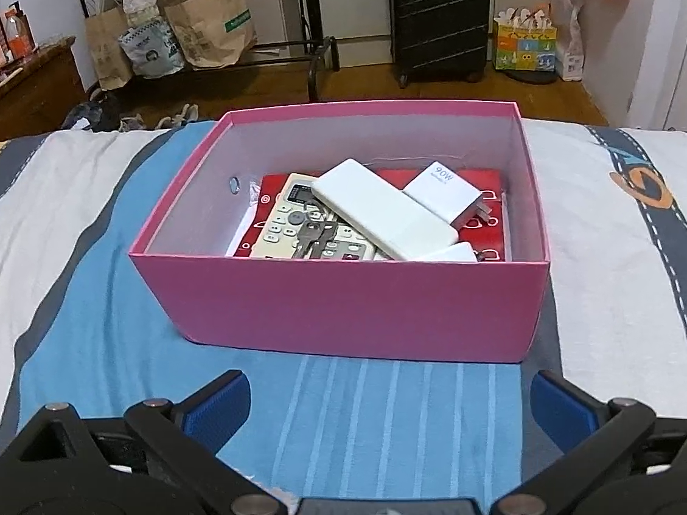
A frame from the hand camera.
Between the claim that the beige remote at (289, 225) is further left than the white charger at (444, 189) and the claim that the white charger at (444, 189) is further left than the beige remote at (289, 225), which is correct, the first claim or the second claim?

the first claim

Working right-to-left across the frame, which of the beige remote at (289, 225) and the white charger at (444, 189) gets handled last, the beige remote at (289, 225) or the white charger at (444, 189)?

the beige remote

